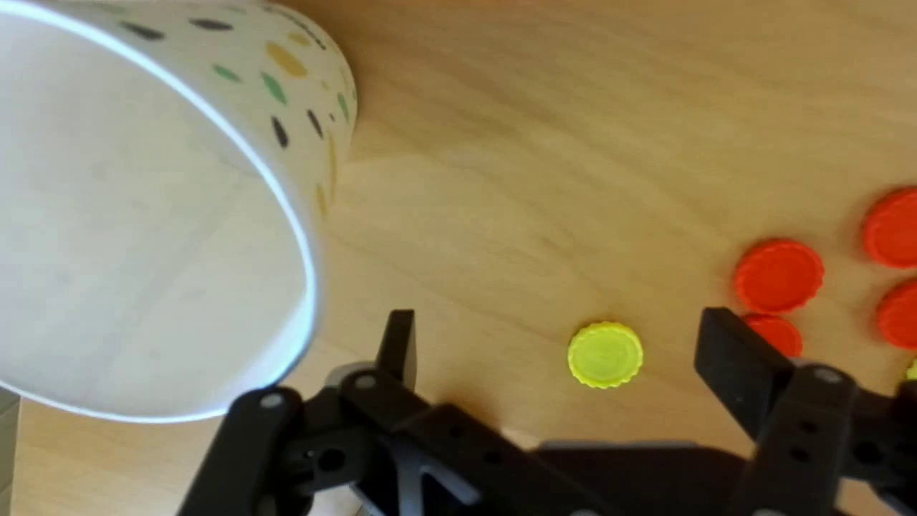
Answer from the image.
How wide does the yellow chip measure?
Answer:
Somewhere near 3.2 cm.
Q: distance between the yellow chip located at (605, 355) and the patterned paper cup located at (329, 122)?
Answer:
Around 15.1 cm.
